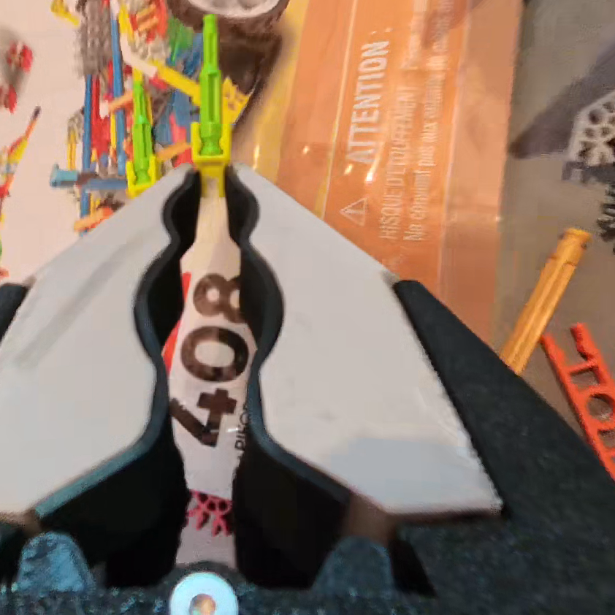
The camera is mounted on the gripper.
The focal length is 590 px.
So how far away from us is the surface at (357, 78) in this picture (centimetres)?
15.9 centimetres
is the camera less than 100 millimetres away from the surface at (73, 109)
no
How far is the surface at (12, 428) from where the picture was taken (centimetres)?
6.9 centimetres
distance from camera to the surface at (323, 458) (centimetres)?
7.2 centimetres
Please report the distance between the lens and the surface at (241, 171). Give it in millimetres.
126 millimetres
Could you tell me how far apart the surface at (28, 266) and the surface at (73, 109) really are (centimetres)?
5.6 centimetres
